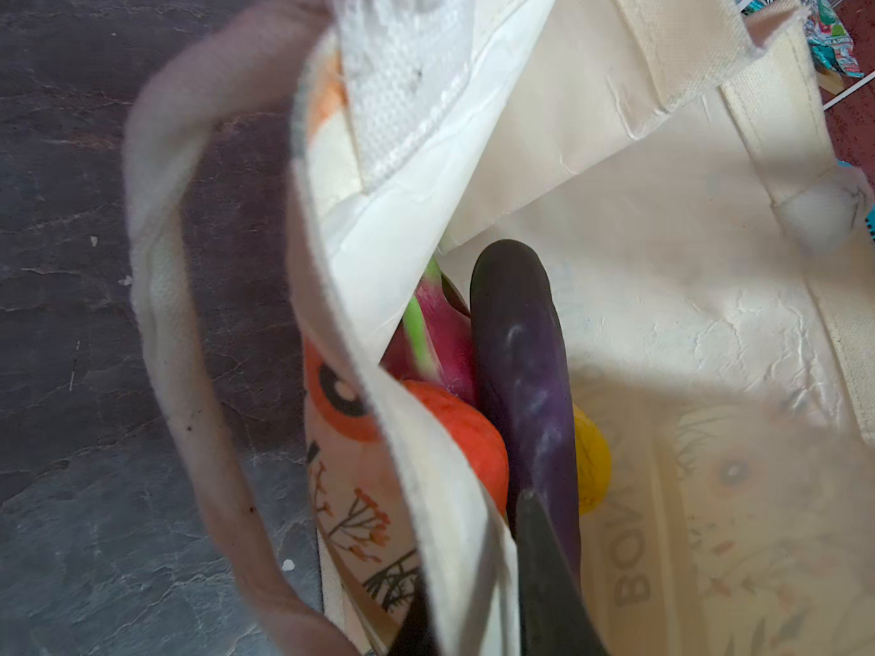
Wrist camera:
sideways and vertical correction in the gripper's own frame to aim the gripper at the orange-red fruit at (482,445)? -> Left: 0.4 centimetres and down: 5.5 centimetres.
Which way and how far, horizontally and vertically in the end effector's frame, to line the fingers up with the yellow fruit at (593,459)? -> Right: 5.8 centimetres and down: 11.6 centimetres.
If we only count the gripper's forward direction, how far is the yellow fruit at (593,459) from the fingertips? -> Approx. 11.5 centimetres.
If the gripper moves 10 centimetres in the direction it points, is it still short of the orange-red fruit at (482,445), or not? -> No.
